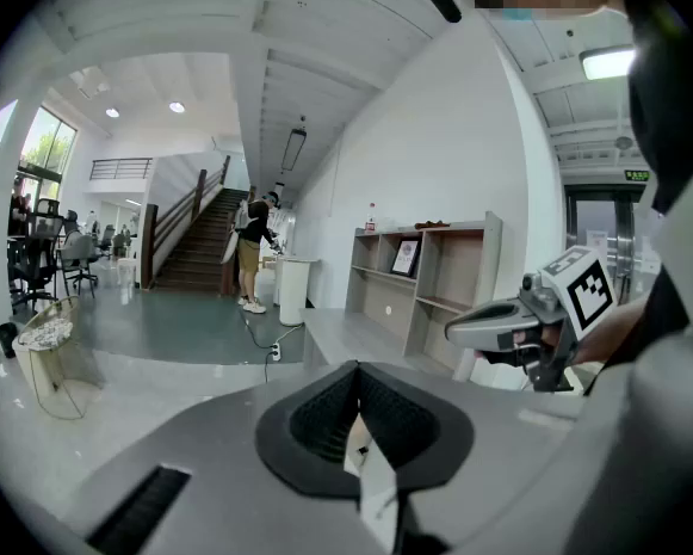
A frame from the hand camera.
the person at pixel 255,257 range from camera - 217 centimetres
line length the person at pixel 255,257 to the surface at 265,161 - 232 centimetres
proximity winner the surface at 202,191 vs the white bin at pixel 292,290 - the white bin at pixel 292,290
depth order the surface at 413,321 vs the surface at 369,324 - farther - the surface at 369,324
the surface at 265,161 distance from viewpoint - 310 centimetres
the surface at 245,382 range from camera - 114 centimetres
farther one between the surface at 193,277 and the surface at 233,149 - the surface at 233,149
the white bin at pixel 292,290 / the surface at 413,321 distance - 146 centimetres
